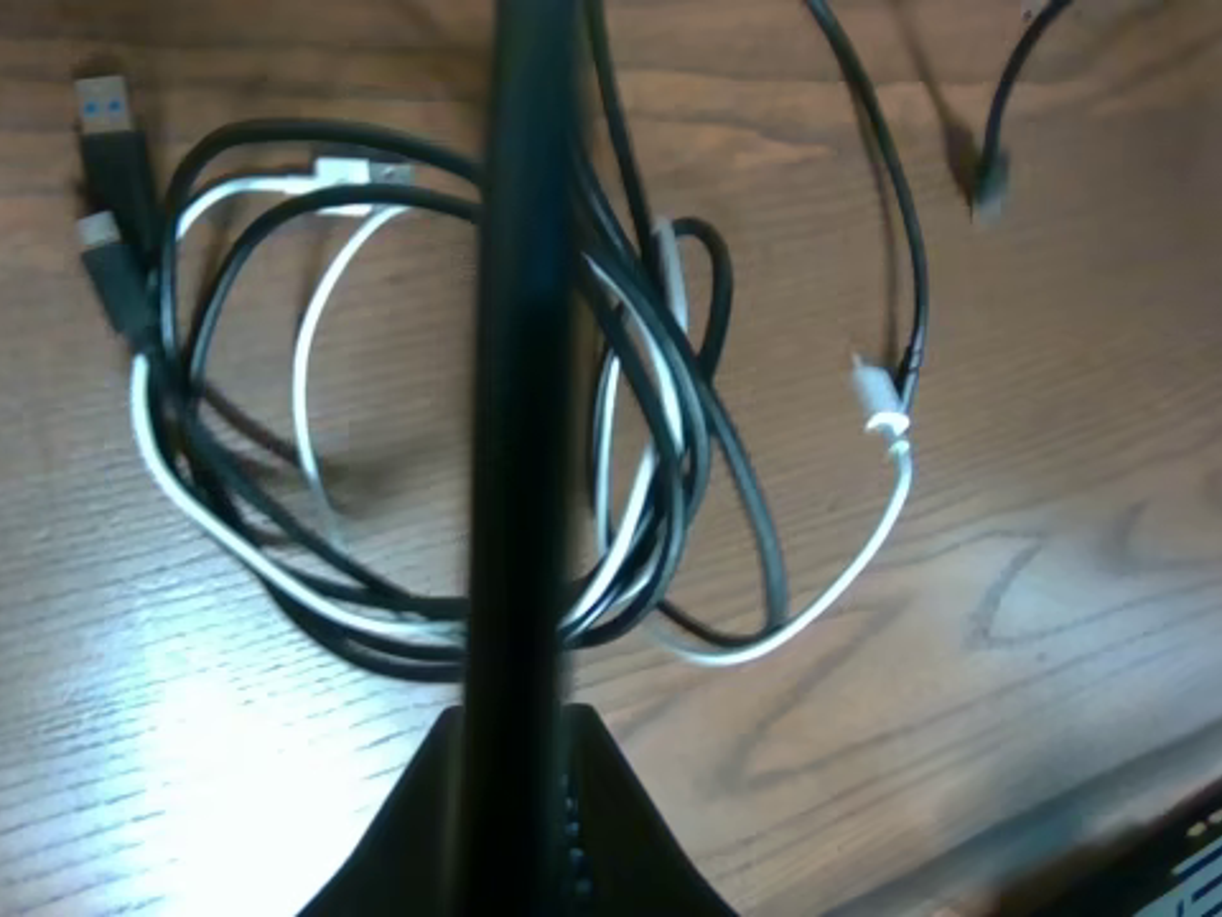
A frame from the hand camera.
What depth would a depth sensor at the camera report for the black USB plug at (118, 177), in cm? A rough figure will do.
~20 cm
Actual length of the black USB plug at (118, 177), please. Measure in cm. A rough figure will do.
~4 cm
